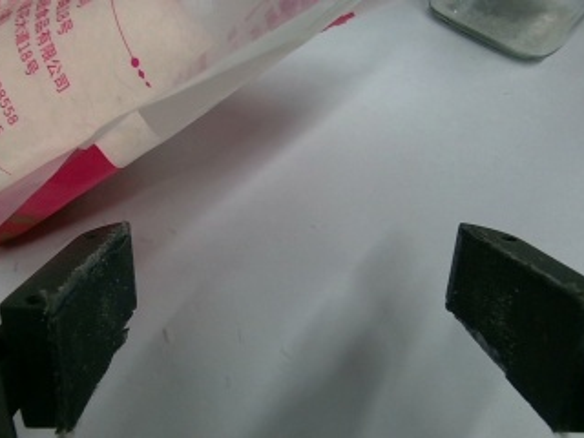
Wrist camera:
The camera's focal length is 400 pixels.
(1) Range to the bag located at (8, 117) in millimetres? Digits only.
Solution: 81
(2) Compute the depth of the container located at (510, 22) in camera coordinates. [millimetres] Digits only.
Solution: 217
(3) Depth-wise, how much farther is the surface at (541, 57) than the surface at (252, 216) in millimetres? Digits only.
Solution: 83
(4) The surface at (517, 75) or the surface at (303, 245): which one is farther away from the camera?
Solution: surface at (517, 75)
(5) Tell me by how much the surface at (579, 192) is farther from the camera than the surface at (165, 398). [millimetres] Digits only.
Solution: 67
